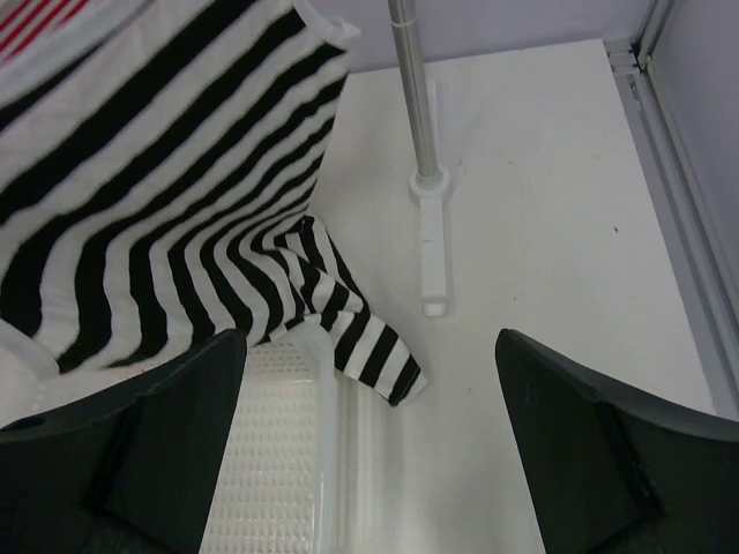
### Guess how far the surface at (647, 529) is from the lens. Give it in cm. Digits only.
7.0

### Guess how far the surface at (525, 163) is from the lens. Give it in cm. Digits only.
60.4

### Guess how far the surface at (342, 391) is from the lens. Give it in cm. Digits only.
51.9

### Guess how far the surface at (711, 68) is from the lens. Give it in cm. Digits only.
54.8

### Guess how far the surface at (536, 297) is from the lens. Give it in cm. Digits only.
52.6

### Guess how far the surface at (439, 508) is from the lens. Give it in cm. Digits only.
45.3

